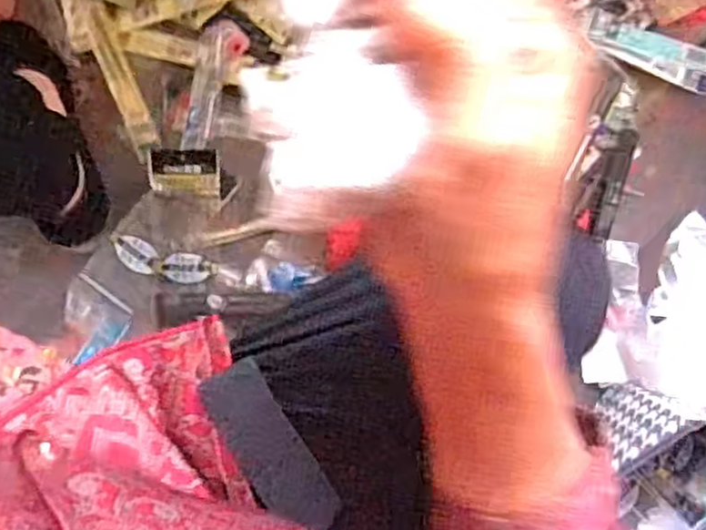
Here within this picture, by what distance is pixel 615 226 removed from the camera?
75.4cm

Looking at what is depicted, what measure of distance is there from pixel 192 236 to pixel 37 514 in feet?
1.703

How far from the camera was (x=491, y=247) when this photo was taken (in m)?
0.191

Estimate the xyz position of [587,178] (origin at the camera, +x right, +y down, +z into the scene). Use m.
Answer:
(0.258, -0.094, 0.731)

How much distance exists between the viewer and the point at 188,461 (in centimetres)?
34.8

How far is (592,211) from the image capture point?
28.56 inches

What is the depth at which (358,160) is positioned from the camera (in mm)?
184

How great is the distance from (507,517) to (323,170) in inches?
6.06

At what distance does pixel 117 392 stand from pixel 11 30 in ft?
1.808

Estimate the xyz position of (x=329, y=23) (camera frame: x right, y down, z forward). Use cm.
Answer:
(-0.5, -6.4, 18.6)

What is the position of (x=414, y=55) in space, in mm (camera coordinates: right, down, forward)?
(17, -53, 177)

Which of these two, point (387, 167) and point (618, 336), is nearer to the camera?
point (387, 167)

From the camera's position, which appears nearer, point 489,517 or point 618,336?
point 489,517

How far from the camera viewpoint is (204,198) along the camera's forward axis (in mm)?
727

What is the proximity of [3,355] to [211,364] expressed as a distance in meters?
0.104

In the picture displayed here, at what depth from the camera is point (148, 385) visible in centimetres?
36.6

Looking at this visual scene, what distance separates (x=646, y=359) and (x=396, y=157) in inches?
23.97

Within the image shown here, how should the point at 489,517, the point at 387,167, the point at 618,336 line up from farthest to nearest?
the point at 618,336 > the point at 489,517 > the point at 387,167

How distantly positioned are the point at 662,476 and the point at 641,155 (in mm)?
350

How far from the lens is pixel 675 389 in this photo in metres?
0.695

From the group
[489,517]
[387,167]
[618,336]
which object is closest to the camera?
[387,167]

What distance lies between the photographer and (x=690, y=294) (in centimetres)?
70.5
